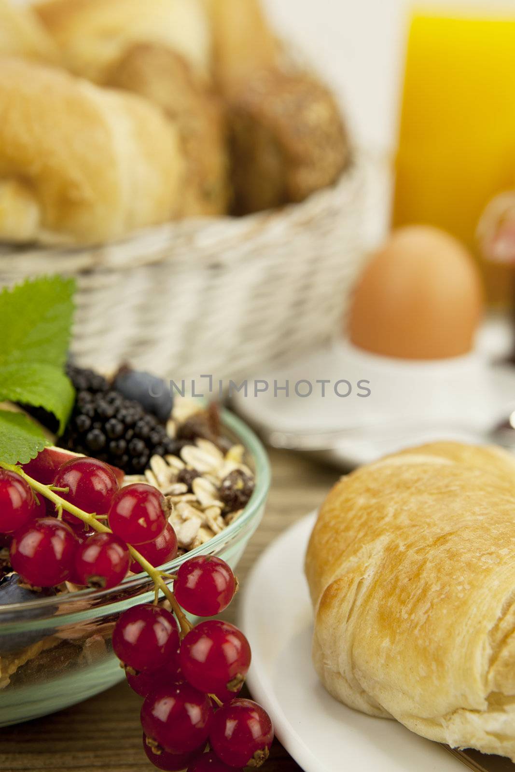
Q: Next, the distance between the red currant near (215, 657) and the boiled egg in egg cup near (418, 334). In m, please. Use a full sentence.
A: The straight-line distance between the red currant near (215, 657) and the boiled egg in egg cup near (418, 334) is 0.173 metres.
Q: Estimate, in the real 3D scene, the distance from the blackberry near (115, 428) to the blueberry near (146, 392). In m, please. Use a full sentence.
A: The Euclidean distance from the blackberry near (115, 428) to the blueberry near (146, 392) measures 0.017 metres.
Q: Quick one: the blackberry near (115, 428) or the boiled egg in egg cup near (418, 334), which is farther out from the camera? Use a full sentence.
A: Between the boiled egg in egg cup near (418, 334) and the blackberry near (115, 428), the more distant from the lens is the boiled egg in egg cup.
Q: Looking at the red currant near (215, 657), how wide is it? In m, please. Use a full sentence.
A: To grasp the red currant near (215, 657), the gripper must open about 0.012 metres.
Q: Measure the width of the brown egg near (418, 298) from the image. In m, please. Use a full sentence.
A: Side to side, the width of the brown egg near (418, 298) is about 0.042 metres.
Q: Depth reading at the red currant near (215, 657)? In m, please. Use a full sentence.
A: The camera is separated from the red currant near (215, 657) by 0.211 metres.
